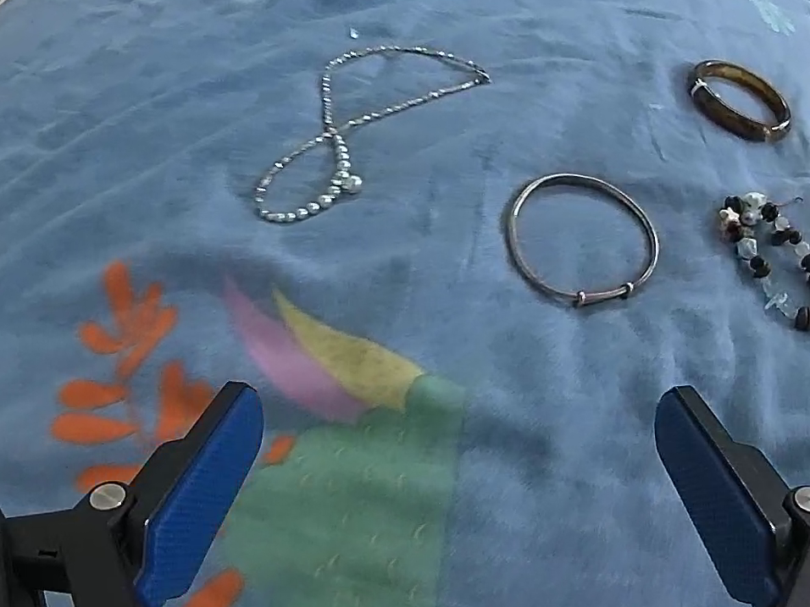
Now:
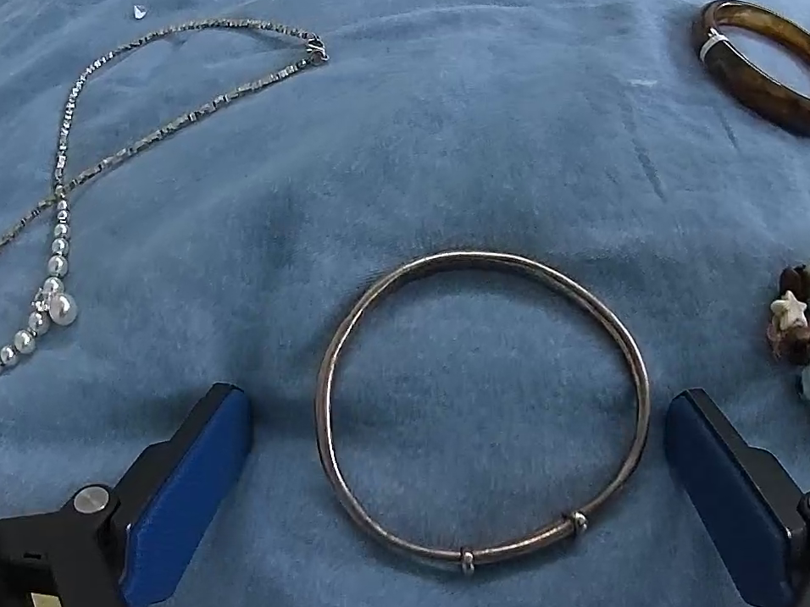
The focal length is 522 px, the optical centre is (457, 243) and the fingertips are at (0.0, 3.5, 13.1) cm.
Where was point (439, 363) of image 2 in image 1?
[562, 218]
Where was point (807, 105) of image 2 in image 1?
[751, 123]
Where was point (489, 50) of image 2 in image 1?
[576, 85]
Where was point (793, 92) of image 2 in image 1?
[742, 116]
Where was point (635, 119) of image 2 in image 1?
[652, 125]
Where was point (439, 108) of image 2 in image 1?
[554, 112]
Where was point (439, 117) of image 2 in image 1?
[554, 116]
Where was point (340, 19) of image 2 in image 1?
[491, 58]
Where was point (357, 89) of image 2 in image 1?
[510, 98]
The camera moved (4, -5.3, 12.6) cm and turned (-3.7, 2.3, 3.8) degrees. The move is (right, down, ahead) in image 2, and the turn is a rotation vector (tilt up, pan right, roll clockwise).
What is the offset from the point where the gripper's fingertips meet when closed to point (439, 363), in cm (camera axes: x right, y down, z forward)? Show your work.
Same point in image 1: (562, 218)
Lens distortion: small
Without the rotation = (562, 218) rotated by (3.7, -2.3, -3.8) degrees = (538, 178)
Disparity in y = 178 − 363 = -185 px
Pixels from centre = 178 − 243 = -65 px
Depth = (focal length × move down − pixels from centre × move ahead) / disparity = (522 × (-5.3) − (-65) × 12.6) / (-185) = (-2766.6 − (-819)) / (-185) = -1947.6 / (-185) = 10.5 cm
Right of the camera = (x − centre x) × depth / focal length = (439 − 457) × 10.5 / 522 = -0.4 cm
Down from the camera = (y − centre y) × depth / focal length = (363 − 243) × 10.5 / 522 = 2.4 cm
Offset = (right, down, depth) − fingertips = (-0.4, 2.4, 10.5) − (0.0, 3.5, 13.1) = (-0.4, -1.1, -2.6) cm
Would closing now pinch that exact spot? maybe
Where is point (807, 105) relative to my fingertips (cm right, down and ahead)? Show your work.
Same point in image 1: (751, 123)
Lens distortion: noticeable, but triangulation still works here
Without the rotation = (751, 123) rotated by (3.7, -2.3, -3.8) degrees = (719, 71)
Disparity in x = 719 − 807 = -88 px
Pixels from centre = 719 − 457 = 262 px
Depth = (focal length × move right − pixels from centre × move ahead) / disparity = (522 × 4 − 262 × 12.6) / (-88) = (2088 − 3301.2) / (-88) = -1213.2 / (-88) = 13.8 cm
Right of the camera ≈ 11.4 cm
Down from the camera ≈ -4.5 cm
Offset = (right, down, depth) − fingertips = (11.4, -4.5, 13.8) − (0.0, 3.5, 13.1) = (11.4, -8.0, 0.7) cm
Would closing now pinch that exact spot? no
